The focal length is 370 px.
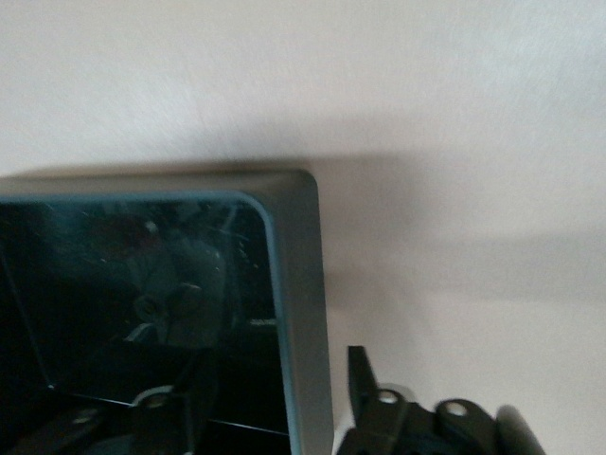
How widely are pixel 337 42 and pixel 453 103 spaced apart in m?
0.074

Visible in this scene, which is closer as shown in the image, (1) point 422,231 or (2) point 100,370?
(1) point 422,231

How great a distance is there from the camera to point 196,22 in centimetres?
22.8

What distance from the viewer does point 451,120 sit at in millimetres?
205

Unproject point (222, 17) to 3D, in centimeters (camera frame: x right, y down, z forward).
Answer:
(-5.1, -13.0, 22.3)

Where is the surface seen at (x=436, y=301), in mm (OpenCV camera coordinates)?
(87, 48, 241)

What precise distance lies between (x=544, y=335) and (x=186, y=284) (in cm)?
24.0

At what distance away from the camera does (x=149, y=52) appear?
0.801 ft

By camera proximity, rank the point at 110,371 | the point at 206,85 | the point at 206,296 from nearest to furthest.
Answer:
the point at 206,85 → the point at 206,296 → the point at 110,371

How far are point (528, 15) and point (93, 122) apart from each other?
287 mm

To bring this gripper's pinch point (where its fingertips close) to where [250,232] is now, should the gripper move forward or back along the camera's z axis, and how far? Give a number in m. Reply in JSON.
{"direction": "forward", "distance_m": 0.070}

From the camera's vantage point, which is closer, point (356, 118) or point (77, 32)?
point (356, 118)

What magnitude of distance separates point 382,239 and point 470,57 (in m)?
0.114

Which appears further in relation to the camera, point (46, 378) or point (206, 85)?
point (46, 378)

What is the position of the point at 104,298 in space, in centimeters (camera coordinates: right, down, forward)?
(-15.8, 5.4, 28.7)

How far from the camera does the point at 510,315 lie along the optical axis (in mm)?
230

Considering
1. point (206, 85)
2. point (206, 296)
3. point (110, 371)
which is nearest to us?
point (206, 85)

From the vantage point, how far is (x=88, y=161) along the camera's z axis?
28.5 centimetres

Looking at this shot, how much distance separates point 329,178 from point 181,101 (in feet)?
0.375

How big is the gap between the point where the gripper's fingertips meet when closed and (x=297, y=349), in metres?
0.009

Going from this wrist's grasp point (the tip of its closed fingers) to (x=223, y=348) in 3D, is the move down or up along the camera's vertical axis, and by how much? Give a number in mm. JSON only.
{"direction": "down", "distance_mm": 29}

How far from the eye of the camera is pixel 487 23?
18.6cm

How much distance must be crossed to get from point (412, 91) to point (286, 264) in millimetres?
128

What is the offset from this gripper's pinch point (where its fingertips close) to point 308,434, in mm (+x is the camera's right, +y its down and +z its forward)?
(12, 43, 18)

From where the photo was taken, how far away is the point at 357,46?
0.207 m

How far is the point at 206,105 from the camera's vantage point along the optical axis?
0.800 ft

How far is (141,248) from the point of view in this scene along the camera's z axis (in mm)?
261
